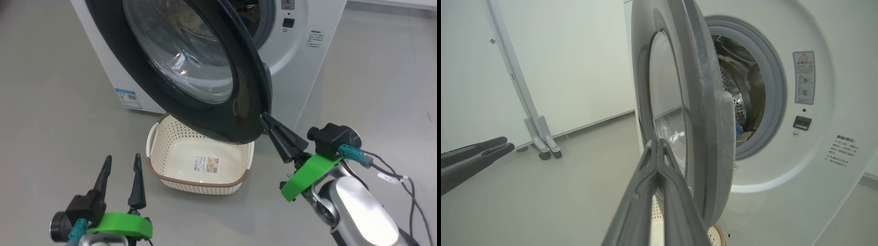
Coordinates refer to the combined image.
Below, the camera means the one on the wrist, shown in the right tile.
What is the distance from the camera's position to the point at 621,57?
1250 millimetres

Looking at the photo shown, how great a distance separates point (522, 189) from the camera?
796 millimetres

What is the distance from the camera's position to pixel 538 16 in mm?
892

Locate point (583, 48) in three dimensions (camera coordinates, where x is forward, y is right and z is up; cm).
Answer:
(108.8, -48.5, 48.0)

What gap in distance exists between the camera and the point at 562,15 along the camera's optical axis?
953 mm

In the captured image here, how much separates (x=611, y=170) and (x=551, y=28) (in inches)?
34.48

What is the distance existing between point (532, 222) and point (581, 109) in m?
0.77

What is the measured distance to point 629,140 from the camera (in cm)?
118.3

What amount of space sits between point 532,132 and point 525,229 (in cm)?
70.3

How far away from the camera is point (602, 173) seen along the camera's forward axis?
0.89m

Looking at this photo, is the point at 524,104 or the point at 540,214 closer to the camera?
the point at 540,214

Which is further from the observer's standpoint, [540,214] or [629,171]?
[629,171]

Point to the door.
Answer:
[704, 102]

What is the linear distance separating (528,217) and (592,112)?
779mm

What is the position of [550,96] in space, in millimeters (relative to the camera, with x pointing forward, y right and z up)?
(1091, -702, 173)

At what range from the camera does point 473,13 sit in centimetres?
76.7

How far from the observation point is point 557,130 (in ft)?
3.94

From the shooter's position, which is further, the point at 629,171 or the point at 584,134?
the point at 584,134
